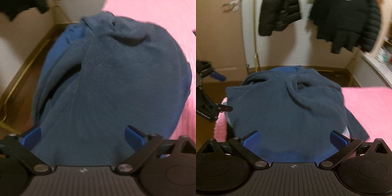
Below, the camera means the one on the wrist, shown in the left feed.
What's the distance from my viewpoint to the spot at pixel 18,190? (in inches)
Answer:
1.7 in
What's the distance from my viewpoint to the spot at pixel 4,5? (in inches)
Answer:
27.2 in
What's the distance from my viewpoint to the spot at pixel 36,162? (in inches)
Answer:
2.5 in
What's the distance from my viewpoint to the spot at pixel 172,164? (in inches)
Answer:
2.4 in
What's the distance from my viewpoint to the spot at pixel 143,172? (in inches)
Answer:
2.3 in
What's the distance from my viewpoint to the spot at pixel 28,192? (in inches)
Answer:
1.7 in
